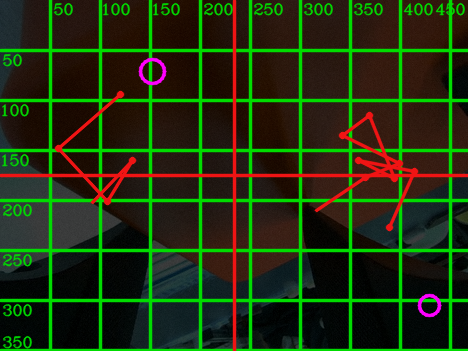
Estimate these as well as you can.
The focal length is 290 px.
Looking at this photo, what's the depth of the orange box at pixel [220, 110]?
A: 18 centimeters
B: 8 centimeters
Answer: B: 8 centimeters
